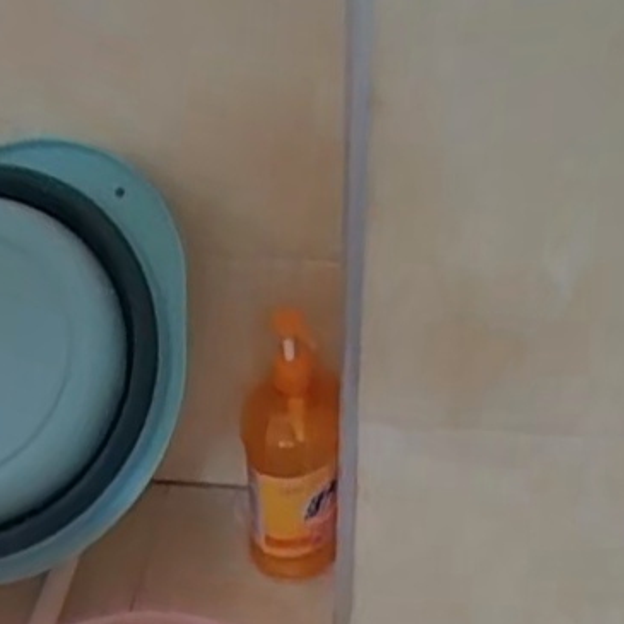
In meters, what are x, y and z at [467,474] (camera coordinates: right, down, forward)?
(0.114, 0.120, 0.738)

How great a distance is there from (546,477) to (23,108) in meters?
0.529

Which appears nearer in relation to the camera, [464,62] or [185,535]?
[464,62]

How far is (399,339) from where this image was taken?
0.700 m

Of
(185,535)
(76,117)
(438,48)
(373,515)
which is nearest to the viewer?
(438,48)

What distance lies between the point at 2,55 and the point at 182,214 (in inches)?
7.84

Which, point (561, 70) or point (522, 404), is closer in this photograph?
point (561, 70)

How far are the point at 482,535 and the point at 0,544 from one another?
380mm

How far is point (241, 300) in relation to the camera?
35.18 inches

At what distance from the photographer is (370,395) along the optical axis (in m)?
0.720

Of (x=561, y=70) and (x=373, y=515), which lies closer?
(x=561, y=70)

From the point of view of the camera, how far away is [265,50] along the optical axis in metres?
0.939

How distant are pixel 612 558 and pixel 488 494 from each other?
0.108 meters

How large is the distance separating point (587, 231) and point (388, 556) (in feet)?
0.993

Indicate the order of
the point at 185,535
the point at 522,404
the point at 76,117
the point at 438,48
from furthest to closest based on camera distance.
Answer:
the point at 185,535
the point at 76,117
the point at 522,404
the point at 438,48

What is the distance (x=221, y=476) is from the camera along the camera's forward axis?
41.20 inches

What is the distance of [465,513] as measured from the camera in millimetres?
758

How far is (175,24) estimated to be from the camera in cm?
101.9

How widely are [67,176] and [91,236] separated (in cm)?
6.7

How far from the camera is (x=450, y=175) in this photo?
2.028 ft

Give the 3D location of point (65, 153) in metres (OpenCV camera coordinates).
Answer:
(-0.206, -0.132, 0.845)

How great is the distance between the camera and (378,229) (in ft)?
2.157

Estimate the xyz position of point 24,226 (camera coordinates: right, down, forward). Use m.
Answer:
(-0.236, -0.070, 0.821)
